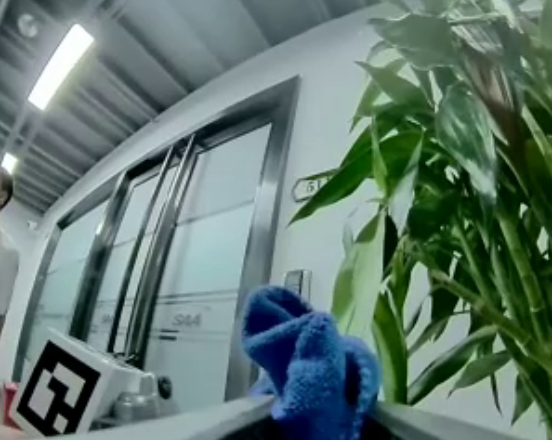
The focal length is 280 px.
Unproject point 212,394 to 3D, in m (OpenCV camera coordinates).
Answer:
(-0.248, 0.620, 0.895)

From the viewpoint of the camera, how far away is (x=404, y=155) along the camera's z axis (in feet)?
1.119

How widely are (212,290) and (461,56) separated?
3.687 feet

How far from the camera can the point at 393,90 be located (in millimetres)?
382

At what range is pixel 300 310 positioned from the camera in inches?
4.11

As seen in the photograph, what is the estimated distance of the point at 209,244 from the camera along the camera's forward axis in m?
1.314

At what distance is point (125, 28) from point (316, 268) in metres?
2.526

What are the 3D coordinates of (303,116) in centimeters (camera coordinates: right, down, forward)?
(12.3, -49.9, 131.1)

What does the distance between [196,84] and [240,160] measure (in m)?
1.462

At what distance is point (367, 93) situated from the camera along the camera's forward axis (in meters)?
0.553

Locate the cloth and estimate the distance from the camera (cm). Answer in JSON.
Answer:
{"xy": [296, 346], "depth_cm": 9.0}

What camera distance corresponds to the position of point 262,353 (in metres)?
0.095

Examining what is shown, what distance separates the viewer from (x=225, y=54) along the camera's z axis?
2.215 meters

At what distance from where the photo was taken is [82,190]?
10.653 ft

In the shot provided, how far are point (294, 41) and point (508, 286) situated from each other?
2.168 m

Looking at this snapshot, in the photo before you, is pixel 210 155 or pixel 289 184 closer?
pixel 289 184

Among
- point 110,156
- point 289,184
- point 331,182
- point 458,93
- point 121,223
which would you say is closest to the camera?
point 458,93

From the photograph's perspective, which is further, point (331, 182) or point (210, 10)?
point (210, 10)
